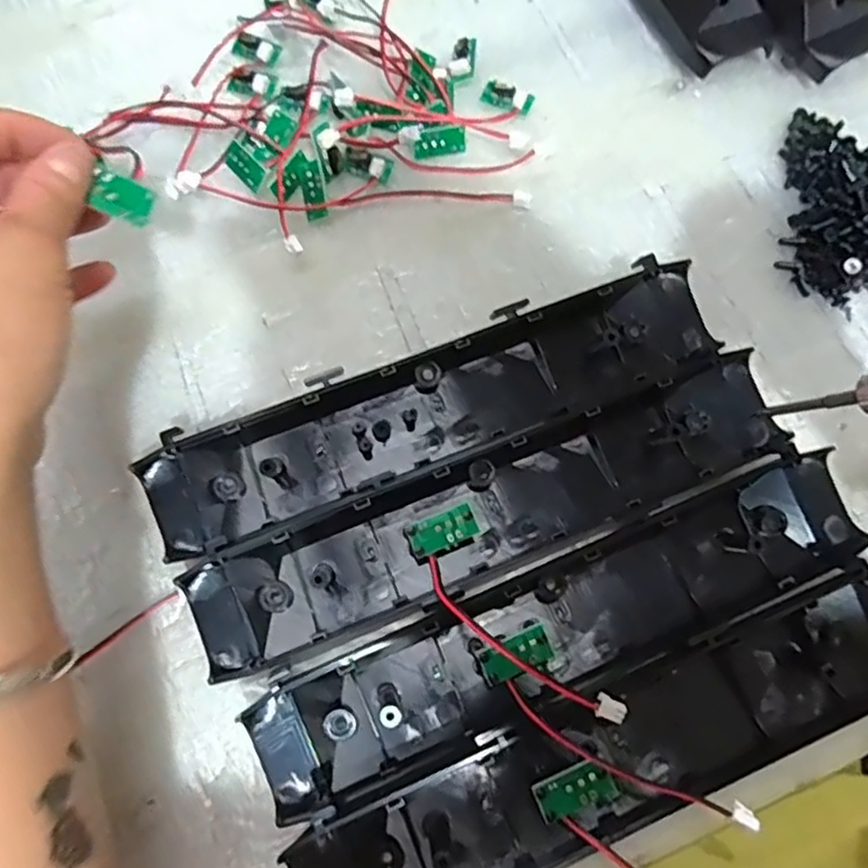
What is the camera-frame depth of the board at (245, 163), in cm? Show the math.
Opposite edges: (227, 148), (263, 185)
Real span parallel to the image plane ~ 2.7 cm
Apparent span = sqrt((263 - 227)**2 + (185 - 148)**2) = 52 px
Focal length ~ 660 px
Depth = focal length * real span / apparent span = 660 * 2.7 / 52 = 34.3 cm
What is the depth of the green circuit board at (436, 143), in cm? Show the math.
Opposite edges: (412, 146), (465, 136)
Real span parallel to the image plane ~ 3.0 cm
Apparent span = sqrt((465 - 412)**2 + (146 - 136)**2) = 54 px
Depth = focal length * real span / apparent span = 660 * 3.0 / 54 = 36.7 cm
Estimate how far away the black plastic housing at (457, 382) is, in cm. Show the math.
Opposite edges: (156, 523), (703, 322)
Real span parallel to the image plane ~ 27.3 cm
Apparent span = sqrt((703 - 156)**2 + (523 - 322)**2) = 583 px
Depth = focal length * real span / apparent span = 660 * 27.3 / 583 = 30.9 cm
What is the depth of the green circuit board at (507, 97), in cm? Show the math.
Opposite edges: (483, 89), (531, 107)
Real span parallel to the image plane ~ 2.9 cm
Apparent span = sqrt((531 - 483)**2 + (107 - 89)**2) = 51 px
Depth = focal length * real span / apparent span = 660 * 2.9 / 51 = 37.5 cm
